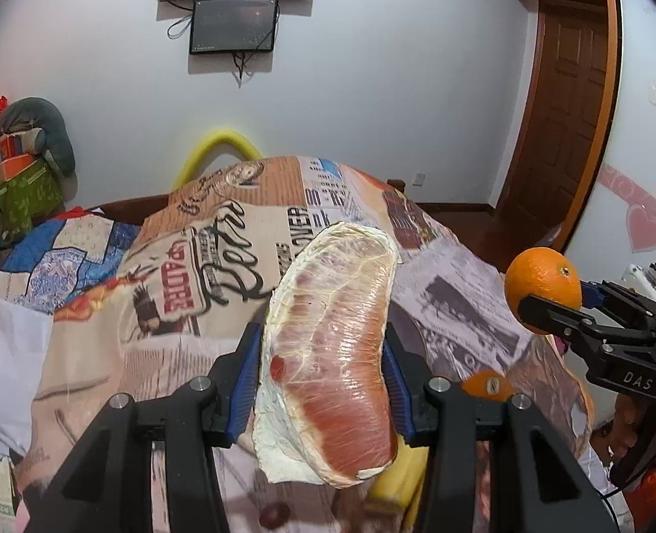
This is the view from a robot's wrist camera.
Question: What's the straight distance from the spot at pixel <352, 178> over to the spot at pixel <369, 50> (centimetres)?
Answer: Estimated: 105.5 centimetres.

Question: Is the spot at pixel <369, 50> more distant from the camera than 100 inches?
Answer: no

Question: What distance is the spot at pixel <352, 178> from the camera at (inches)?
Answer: It's about 27.8 inches away.

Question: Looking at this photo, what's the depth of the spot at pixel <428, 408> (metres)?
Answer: 0.070 metres.

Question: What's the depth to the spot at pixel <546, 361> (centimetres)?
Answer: Looks like 31.1 centimetres.

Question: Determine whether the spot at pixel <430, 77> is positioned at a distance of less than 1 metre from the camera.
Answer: no

